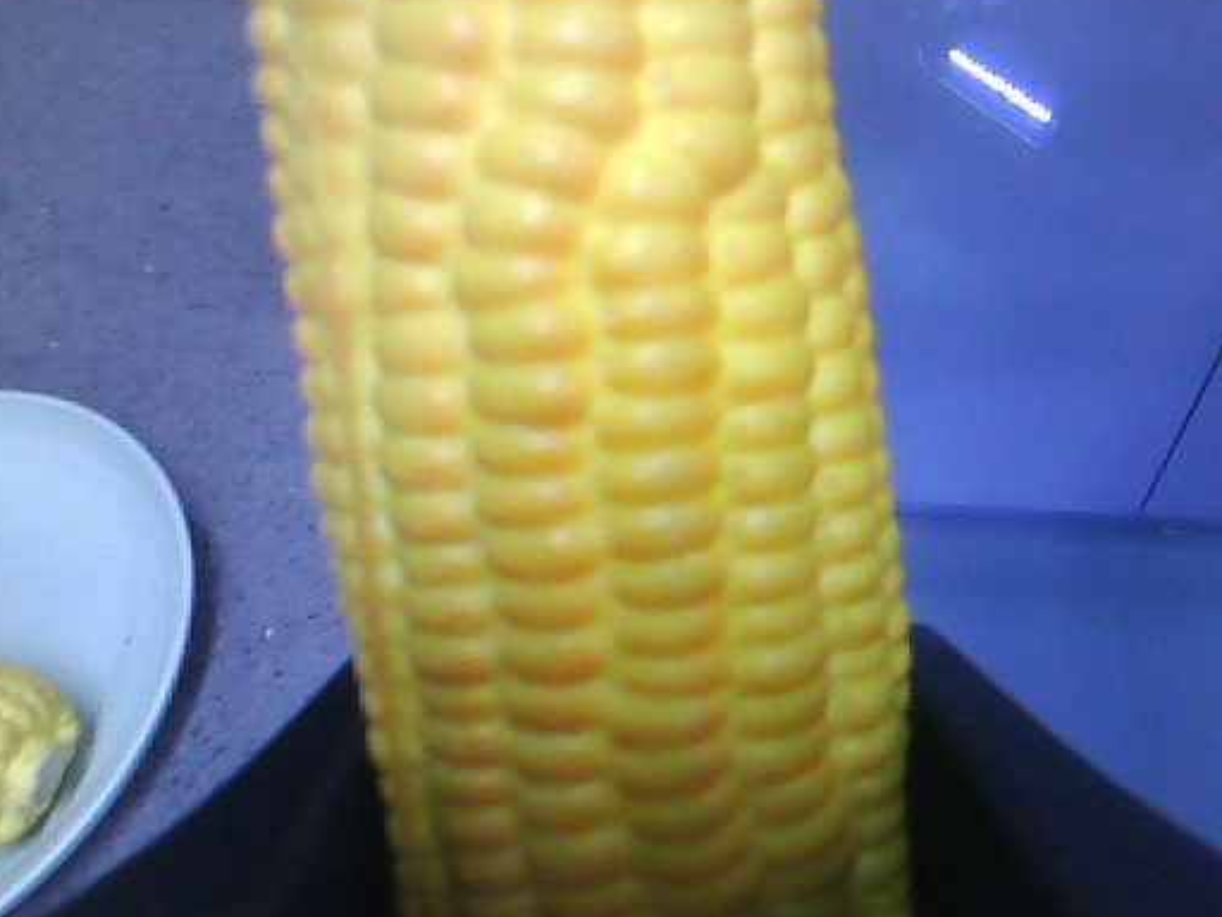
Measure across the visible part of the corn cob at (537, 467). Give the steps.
Physical size ≈ 4.3 cm
Edge pixels: (322, 494), (881, 425)
Size in pixels = √((881 - 322)² + (494 - 425)²) = 563 px
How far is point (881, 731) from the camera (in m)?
0.095
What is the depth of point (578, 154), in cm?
7.7
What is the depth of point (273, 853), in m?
0.080
